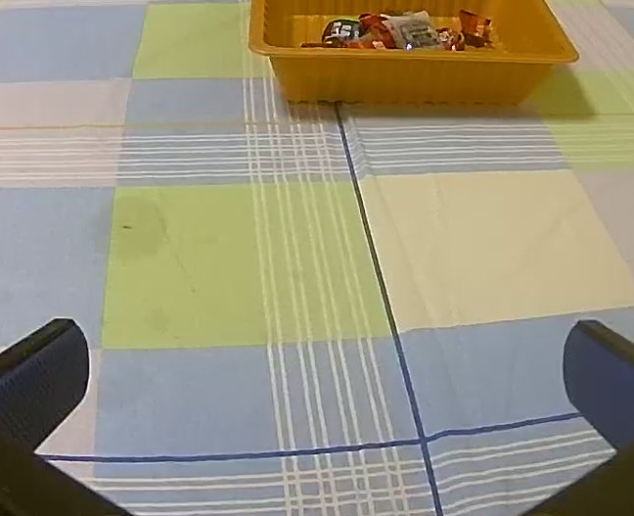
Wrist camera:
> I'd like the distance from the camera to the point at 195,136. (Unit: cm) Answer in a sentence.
From the lens, the point at 195,136 is about 56.5 centimetres away.
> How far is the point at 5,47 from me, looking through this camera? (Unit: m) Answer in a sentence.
From the viewpoint of this photo, the point at 5,47 is 0.642 metres away.
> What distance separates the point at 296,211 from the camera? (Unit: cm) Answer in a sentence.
Seen from the camera, the point at 296,211 lies at a depth of 51.3 centimetres.
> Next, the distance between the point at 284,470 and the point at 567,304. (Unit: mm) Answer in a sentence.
The Euclidean distance from the point at 284,470 to the point at 567,304 measures 213 millimetres.
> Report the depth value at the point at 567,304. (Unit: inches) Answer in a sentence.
From the viewpoint of this photo, the point at 567,304 is 18.0 inches away.
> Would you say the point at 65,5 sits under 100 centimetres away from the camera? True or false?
true
